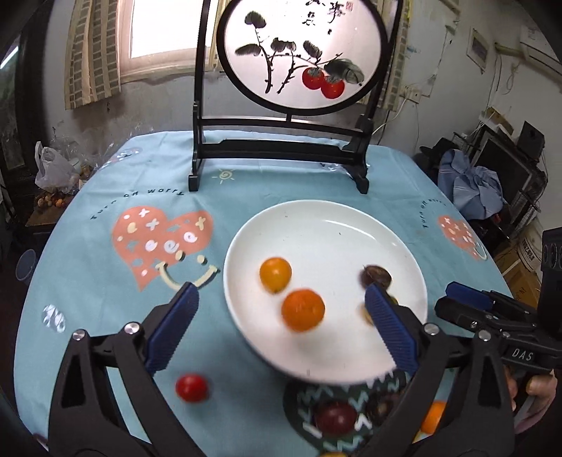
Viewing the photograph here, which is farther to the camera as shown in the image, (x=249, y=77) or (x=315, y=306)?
(x=249, y=77)

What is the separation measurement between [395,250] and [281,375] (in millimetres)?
234

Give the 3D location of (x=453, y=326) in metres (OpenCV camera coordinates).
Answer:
(0.258, 0.154, 0.217)

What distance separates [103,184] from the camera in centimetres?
31.5

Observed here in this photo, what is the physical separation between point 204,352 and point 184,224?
181mm

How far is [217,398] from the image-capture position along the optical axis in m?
0.15

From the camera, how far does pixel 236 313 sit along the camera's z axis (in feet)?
0.61

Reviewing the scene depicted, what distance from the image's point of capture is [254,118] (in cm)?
36.4

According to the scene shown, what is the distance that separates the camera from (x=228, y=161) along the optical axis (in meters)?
0.44

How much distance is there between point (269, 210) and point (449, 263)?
0.34m

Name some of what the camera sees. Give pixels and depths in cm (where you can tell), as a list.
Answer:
- dark red fruit (335, 417)
- bench (105, 197): 29.0 cm

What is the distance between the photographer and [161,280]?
222mm

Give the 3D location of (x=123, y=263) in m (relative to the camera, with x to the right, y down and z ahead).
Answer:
(-0.202, 0.052, 0.220)

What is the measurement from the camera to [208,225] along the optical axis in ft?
0.97

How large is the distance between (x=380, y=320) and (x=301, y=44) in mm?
400

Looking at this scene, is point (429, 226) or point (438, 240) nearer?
point (438, 240)

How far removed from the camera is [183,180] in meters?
0.37

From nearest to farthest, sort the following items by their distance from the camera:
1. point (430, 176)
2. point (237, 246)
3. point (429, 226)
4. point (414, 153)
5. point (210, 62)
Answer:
point (237, 246), point (429, 226), point (210, 62), point (430, 176), point (414, 153)
